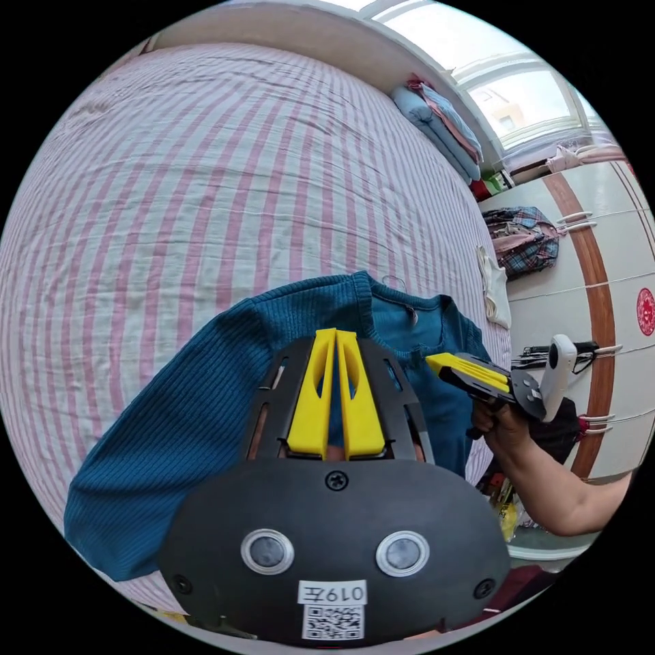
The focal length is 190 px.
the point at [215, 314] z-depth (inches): 8.0
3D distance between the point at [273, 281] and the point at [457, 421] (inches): 22.0
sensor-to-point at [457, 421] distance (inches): 16.9
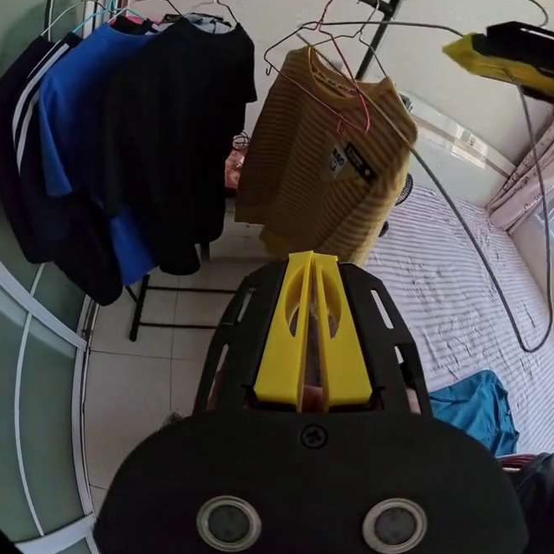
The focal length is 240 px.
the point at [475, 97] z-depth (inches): 44.8
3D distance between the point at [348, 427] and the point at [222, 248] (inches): 71.0
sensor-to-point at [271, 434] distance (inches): 2.0
